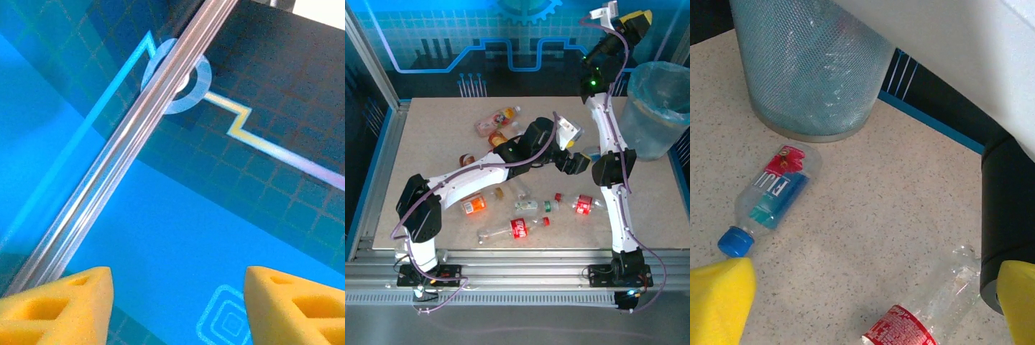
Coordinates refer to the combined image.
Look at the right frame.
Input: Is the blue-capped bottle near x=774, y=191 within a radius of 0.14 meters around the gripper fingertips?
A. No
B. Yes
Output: A.
